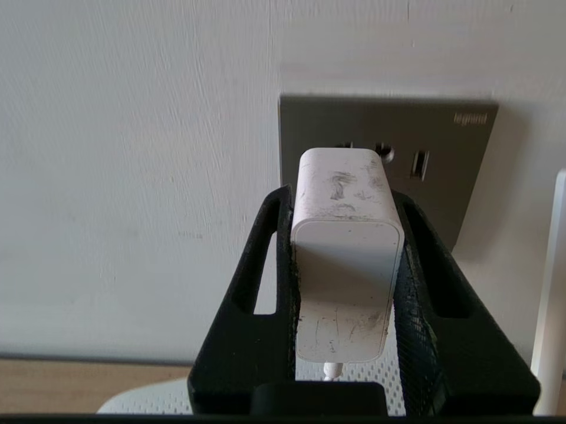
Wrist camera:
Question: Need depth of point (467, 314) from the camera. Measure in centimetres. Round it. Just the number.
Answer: 8

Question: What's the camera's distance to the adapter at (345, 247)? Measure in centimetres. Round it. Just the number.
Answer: 10

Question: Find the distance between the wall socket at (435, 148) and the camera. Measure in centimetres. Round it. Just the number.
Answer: 16

